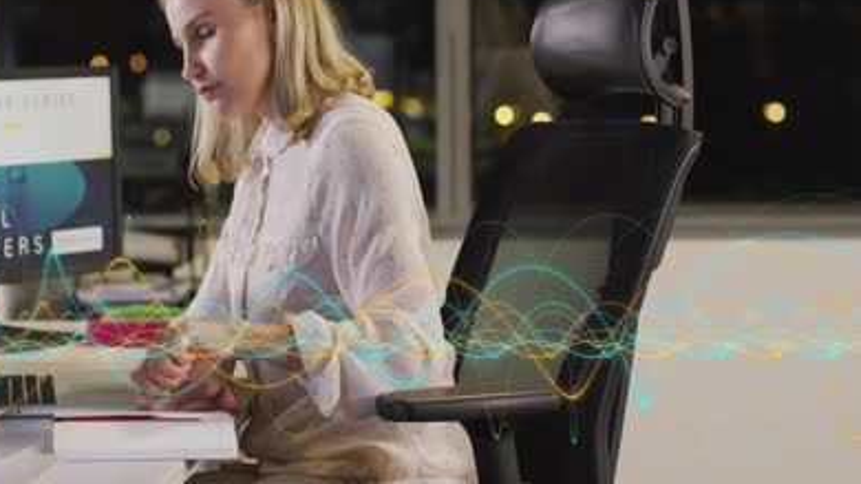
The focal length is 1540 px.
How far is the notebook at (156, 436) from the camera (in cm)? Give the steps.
Edge pixels: (52, 436), (236, 436)
Actual span: about 24.2 cm
Span in pixels = 236 - 52 = 184 px
Distance = focal length * actual span / span in pixels = 1540 * 24.2 / 184 = 202.5 cm
